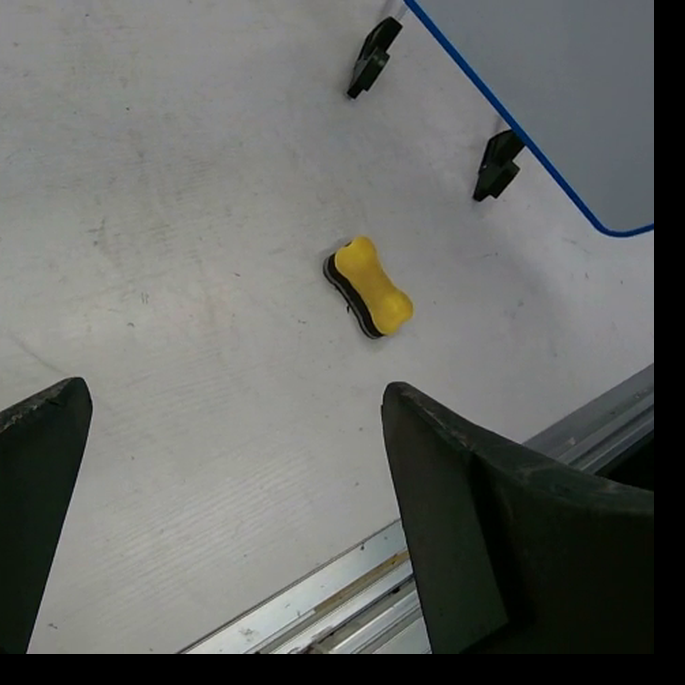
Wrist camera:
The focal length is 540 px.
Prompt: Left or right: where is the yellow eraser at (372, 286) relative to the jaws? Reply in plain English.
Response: From what I can see, right.

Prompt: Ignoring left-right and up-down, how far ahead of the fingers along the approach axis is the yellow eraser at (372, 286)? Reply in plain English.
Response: Approximately 18.8 centimetres.

